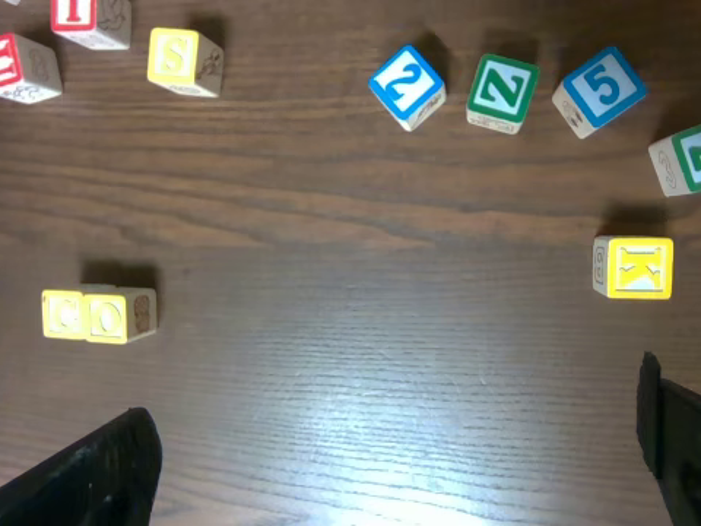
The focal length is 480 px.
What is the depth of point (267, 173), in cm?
29.5
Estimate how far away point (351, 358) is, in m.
0.295
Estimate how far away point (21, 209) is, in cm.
32.8
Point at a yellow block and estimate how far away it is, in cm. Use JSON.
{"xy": [173, 44], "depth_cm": 26.6}
